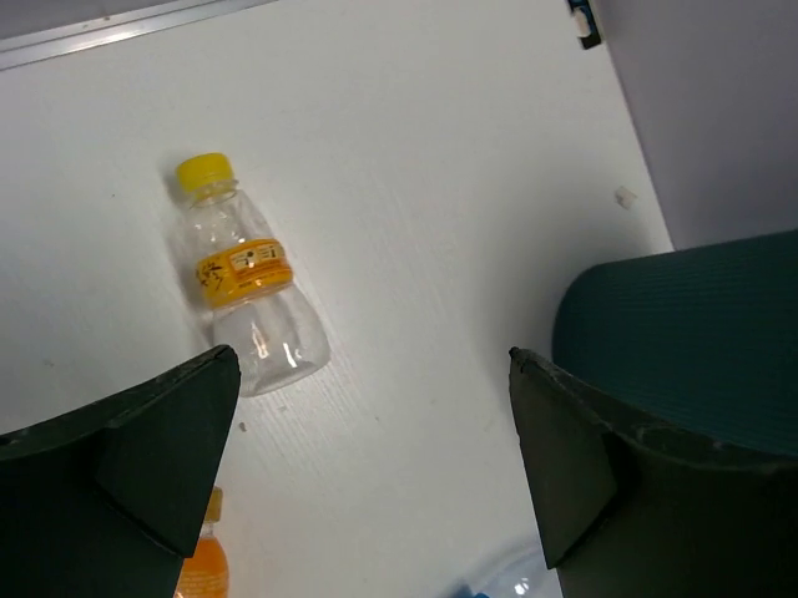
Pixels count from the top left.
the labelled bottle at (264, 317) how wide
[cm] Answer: About 5.2 cm, judging by the image.
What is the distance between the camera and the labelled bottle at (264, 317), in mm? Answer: It's 332 mm away.
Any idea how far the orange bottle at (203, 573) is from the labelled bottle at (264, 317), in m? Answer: About 0.156 m.
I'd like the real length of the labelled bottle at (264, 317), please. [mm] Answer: About 157 mm, I think.
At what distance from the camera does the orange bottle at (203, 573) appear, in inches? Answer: Maybe 10.7 in.
